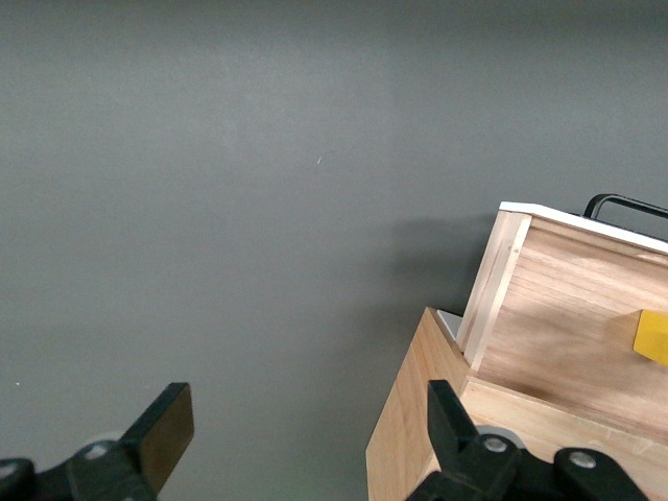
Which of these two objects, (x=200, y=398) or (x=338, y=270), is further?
(x=200, y=398)

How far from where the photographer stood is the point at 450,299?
58.1cm

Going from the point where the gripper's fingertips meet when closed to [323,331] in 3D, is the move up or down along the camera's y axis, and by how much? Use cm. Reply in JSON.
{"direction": "down", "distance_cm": 5.0}

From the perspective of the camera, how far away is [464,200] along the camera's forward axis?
1.805ft

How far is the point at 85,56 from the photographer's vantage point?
1.711 feet

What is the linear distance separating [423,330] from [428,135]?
0.867 feet

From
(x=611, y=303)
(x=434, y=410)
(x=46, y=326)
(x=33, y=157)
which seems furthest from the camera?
(x=46, y=326)

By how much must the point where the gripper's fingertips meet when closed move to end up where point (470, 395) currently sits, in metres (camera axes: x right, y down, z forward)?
(0.136, 0.070, 0.216)

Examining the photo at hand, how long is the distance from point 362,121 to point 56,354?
575mm

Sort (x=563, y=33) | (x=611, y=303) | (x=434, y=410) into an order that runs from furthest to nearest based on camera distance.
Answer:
(x=563, y=33), (x=611, y=303), (x=434, y=410)

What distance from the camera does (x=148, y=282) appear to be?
0.59 m

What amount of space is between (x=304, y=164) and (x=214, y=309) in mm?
248

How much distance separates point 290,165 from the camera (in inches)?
21.46

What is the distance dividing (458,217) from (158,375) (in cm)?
50.7

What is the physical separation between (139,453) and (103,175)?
541 millimetres

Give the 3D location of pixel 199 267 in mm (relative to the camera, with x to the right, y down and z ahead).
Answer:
(-197, 18, 580)

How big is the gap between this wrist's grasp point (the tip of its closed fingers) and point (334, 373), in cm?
46.2

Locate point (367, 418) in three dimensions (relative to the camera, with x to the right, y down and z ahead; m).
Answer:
(0.048, 0.253, 0.626)

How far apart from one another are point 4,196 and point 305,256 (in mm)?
432

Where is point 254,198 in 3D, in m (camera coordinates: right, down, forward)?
(-0.114, -0.077, 0.556)

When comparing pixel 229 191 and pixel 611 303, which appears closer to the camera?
pixel 611 303

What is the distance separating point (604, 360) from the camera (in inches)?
18.23

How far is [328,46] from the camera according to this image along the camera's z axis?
20.15 inches

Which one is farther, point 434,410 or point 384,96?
point 384,96

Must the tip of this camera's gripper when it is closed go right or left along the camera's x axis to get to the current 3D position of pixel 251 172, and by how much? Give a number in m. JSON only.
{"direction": "left", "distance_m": 0.107}

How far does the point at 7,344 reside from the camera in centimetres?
61.5

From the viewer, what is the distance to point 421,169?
1.779ft
